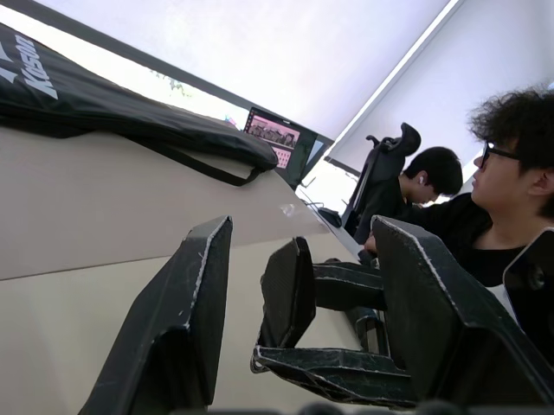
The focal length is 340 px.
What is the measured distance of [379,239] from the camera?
101 millimetres

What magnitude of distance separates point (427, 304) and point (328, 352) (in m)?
0.063

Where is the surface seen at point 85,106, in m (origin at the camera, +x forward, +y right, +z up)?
(0.368, -0.207, 0.109)

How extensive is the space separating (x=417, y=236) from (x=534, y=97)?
2.833 feet

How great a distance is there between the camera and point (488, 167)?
80.8cm

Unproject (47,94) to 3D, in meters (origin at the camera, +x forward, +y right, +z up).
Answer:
(0.338, -0.229, 0.112)

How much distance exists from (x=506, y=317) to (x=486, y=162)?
0.898m

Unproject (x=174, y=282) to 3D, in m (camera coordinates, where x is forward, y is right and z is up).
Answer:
(0.067, -0.020, -0.015)

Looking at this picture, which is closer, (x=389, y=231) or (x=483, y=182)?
(x=389, y=231)

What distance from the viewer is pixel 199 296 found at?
6.5 centimetres

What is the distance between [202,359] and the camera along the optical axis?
6.4 cm

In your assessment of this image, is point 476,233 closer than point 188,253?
No

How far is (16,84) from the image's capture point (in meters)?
0.322

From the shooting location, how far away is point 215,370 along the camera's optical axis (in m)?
0.074

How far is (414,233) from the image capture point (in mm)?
83

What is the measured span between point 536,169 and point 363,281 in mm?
771

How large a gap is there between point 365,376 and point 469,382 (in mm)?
53

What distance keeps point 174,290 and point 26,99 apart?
35.3 cm

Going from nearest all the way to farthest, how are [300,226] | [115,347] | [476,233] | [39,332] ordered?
[115,347], [39,332], [300,226], [476,233]

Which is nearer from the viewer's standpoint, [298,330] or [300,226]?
[298,330]

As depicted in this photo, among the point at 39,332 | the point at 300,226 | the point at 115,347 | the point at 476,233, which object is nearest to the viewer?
the point at 115,347

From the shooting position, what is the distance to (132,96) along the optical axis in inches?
18.87

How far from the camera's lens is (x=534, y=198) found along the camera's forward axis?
0.731m
